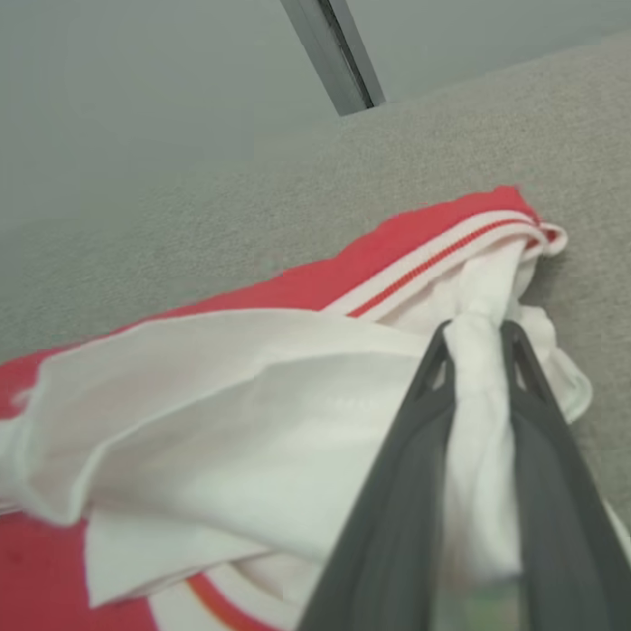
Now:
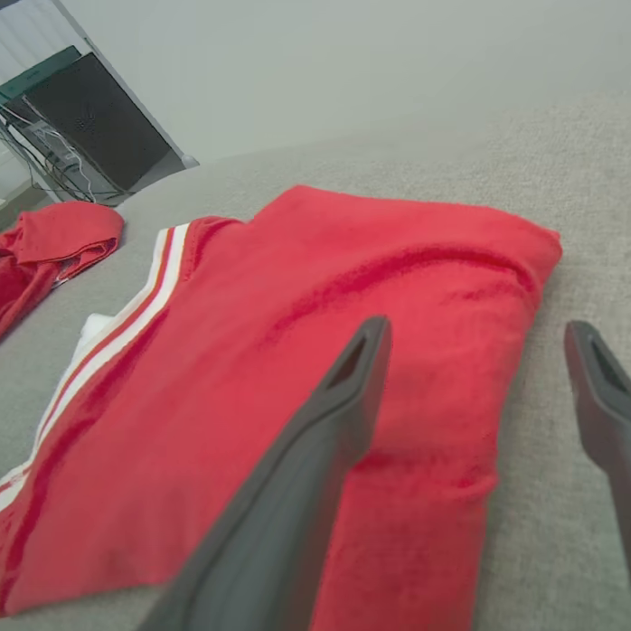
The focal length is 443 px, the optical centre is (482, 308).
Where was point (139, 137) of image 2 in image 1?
out of view
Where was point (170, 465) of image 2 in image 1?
out of view
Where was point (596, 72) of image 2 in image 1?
[286, 122]
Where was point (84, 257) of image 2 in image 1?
out of view
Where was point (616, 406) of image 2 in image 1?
on the gripper
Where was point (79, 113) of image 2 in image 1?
out of view
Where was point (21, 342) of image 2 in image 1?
out of view
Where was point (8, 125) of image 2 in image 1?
out of view
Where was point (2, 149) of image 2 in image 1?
out of view
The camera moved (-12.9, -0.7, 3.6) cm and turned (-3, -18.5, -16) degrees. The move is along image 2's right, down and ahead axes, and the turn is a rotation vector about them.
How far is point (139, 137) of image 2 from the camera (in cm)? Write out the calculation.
In image 1: out of view, so can't triangulate
Estimated depth ~ 160.8 cm
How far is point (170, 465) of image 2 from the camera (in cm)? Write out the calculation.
In image 1: out of view, so can't triangulate
Estimated depth ~ 13.3 cm
